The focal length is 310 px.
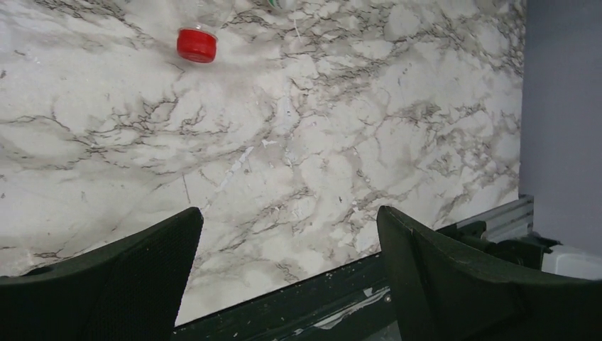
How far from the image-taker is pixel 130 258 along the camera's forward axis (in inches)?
3.45

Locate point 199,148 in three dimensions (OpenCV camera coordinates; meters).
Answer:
(-0.104, -0.025, 0.305)

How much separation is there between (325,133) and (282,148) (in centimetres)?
6.4

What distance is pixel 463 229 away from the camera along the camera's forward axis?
0.576 m

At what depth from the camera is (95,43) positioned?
251 millimetres

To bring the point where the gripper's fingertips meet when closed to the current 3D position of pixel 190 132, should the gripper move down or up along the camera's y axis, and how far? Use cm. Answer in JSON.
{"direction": "up", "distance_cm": 5.9}

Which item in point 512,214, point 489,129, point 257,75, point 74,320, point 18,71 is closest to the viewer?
point 74,320

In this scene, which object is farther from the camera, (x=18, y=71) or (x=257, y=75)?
(x=257, y=75)

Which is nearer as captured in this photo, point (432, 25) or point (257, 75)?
point (257, 75)

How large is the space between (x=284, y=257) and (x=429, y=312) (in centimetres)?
29.1

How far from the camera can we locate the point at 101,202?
26.4 cm

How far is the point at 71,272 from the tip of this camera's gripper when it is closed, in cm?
9.1

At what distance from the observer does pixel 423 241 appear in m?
0.098

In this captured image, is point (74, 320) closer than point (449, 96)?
Yes

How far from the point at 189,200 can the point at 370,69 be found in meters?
0.287

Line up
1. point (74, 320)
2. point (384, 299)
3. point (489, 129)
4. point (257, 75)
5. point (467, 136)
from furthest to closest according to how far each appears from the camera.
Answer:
point (489, 129), point (467, 136), point (384, 299), point (257, 75), point (74, 320)

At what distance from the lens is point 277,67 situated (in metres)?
0.343

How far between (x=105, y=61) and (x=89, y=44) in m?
0.016

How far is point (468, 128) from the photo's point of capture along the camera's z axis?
56.1 cm

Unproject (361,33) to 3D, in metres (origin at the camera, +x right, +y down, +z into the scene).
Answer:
(0.076, -0.186, 0.402)

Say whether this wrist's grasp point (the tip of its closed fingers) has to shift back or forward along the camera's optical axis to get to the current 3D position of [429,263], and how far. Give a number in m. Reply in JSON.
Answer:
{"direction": "back", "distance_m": 0.057}

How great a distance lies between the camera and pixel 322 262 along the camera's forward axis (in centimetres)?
40.4

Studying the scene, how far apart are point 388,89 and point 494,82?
30.0 centimetres

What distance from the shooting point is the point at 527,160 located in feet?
2.337

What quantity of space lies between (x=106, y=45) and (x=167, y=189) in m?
0.133

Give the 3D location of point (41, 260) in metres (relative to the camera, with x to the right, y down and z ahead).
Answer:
(-0.212, 0.069, 0.246)

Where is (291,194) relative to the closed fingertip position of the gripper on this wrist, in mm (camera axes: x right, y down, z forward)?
(-8, 5, 219)
